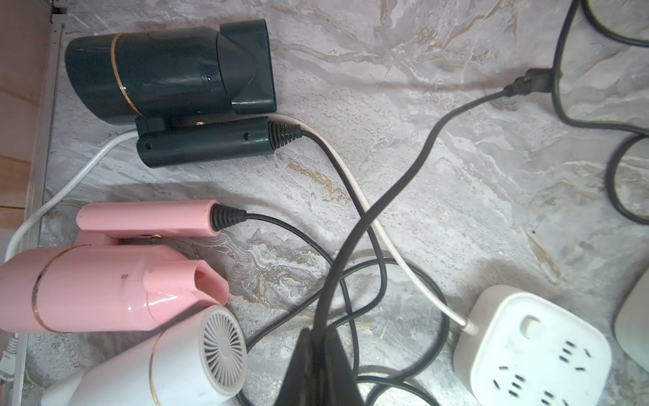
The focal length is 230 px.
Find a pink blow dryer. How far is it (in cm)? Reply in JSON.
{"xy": [100, 285], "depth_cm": 16.6}
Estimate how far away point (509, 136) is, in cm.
22.4
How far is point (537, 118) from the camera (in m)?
0.224
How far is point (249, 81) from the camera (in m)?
0.197
